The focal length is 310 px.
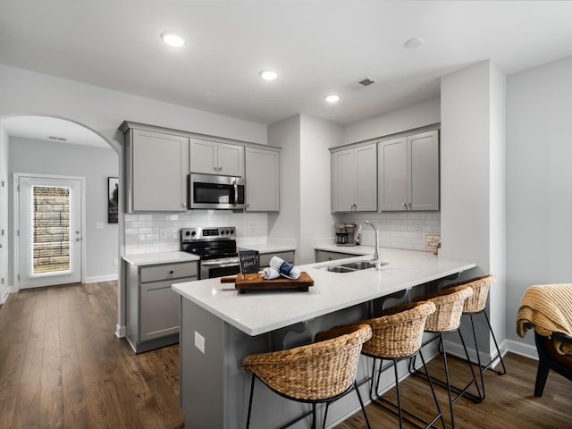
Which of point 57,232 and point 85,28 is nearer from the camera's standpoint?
point 85,28

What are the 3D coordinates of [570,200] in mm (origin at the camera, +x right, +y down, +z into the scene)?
(2479, -121, 2688)

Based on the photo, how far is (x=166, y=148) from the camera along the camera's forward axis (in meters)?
3.47

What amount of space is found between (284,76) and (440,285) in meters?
2.55

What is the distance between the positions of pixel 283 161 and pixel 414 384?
3.10 meters

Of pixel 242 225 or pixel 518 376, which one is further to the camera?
pixel 242 225

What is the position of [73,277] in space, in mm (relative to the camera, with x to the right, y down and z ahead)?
(-4179, 1240, 6074)

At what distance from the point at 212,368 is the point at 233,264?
6.50 feet

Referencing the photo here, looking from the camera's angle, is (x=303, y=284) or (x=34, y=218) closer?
(x=303, y=284)

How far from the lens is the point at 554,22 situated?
7.31 ft

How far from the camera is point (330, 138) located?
4.58 meters

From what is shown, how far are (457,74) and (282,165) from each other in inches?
92.6

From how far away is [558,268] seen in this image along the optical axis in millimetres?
2773

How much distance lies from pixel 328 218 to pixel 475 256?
2.07 m

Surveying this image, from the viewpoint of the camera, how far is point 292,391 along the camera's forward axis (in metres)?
1.33

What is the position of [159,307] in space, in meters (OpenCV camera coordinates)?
(-1.28, 0.95, 3.13)

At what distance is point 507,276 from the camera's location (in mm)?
3076

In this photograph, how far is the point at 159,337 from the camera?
10.3 feet

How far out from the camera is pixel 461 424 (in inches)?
79.2

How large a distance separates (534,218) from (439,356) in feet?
5.17

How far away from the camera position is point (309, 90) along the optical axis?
11.3 feet

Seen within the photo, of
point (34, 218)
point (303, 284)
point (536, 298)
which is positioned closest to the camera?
point (303, 284)

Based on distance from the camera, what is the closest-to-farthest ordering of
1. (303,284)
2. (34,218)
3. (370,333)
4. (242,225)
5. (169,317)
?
(370,333) → (303,284) → (169,317) → (242,225) → (34,218)
